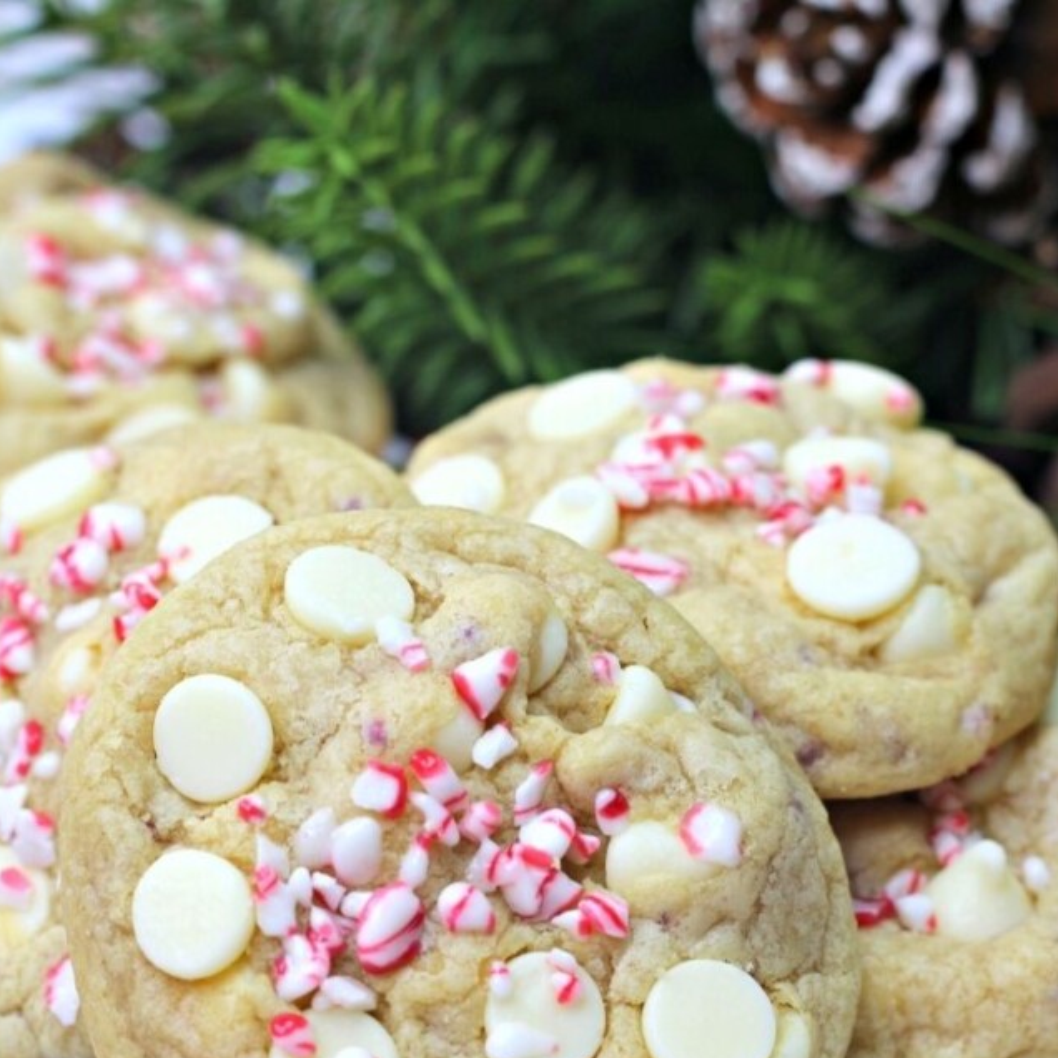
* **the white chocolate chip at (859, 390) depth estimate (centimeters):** 26.0
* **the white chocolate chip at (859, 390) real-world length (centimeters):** 1.3
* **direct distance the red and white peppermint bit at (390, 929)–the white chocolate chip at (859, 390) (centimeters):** 8.3
